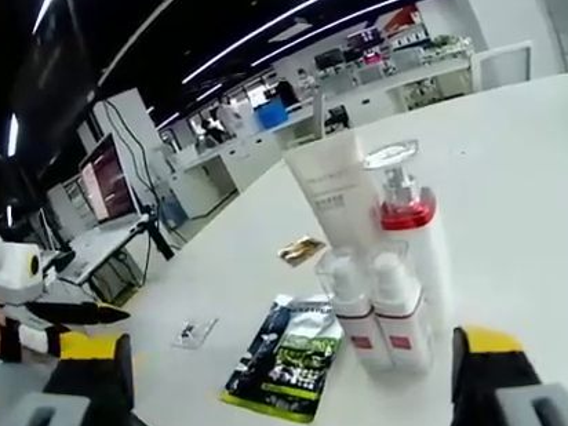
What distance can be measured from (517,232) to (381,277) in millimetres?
233

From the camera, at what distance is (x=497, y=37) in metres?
1.618

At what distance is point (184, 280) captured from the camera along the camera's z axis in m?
0.575

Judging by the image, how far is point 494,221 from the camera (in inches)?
11.66

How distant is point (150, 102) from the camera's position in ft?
15.787

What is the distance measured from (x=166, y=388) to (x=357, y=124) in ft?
7.923

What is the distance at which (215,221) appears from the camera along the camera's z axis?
85.2cm

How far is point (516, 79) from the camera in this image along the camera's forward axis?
33.41 inches

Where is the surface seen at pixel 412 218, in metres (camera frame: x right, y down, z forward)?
(0.083, 0.004, 0.173)

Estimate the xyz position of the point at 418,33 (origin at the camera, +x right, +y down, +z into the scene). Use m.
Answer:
(2.519, -3.369, 4.257)

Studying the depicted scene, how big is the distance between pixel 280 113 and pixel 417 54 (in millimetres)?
2783

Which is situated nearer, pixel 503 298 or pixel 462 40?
pixel 503 298

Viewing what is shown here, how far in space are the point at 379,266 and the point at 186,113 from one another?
578.8 cm

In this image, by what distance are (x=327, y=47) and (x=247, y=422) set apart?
575.0 cm

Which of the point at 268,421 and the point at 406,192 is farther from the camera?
the point at 268,421

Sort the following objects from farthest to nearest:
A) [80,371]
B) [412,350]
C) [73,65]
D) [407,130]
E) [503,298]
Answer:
1. [407,130]
2. [73,65]
3. [503,298]
4. [412,350]
5. [80,371]

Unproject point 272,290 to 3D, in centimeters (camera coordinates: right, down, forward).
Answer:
(-1.7, 11.1, 40.7)

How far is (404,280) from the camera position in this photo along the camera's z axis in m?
0.161

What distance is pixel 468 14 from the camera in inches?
69.00

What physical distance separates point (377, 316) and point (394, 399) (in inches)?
3.29

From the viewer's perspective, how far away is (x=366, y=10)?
4.300 m

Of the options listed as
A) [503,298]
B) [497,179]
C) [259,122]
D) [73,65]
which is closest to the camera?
[503,298]

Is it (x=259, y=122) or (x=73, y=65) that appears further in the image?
(x=259, y=122)
